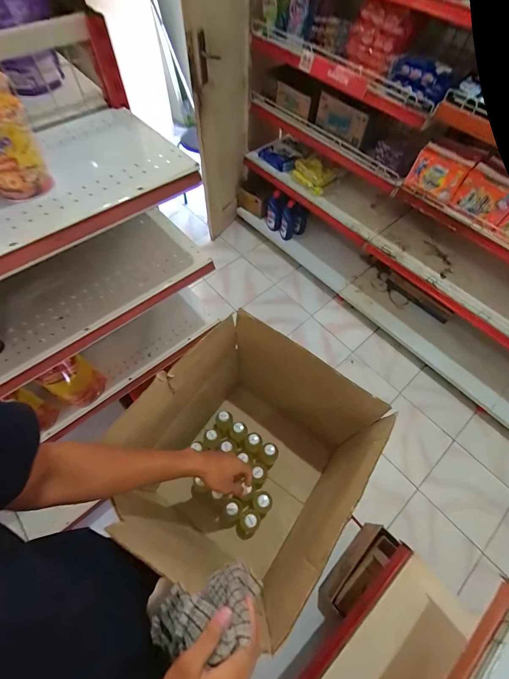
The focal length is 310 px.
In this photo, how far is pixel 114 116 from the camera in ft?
2.13

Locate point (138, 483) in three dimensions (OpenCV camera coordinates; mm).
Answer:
(-171, 211, 451)

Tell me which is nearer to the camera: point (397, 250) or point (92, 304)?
point (92, 304)

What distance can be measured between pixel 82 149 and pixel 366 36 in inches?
40.97

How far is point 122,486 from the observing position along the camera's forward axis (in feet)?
1.43

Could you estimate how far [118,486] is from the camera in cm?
43.1

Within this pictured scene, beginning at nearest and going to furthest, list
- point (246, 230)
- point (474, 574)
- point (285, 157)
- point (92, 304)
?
1. point (92, 304)
2. point (474, 574)
3. point (285, 157)
4. point (246, 230)

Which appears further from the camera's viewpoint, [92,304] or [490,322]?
[490,322]

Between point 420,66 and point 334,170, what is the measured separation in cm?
49.6

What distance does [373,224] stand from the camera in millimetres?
1542

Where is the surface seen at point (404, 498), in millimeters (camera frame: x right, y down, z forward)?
(595, 629, 1216)

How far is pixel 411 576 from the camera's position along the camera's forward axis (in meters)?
0.81

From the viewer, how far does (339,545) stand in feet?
3.62

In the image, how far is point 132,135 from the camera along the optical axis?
0.64m

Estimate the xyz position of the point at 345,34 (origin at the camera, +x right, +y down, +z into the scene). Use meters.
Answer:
(0.330, -1.103, 1.111)

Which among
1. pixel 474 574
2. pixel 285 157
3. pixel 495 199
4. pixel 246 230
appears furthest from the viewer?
pixel 246 230

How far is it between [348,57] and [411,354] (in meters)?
1.30

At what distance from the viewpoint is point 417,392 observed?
1529 mm

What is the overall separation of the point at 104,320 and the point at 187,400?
0.25m

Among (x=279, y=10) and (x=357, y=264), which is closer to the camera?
(x=279, y=10)

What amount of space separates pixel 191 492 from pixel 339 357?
102.8 cm

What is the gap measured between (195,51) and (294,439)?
146.9cm

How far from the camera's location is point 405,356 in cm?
161.8
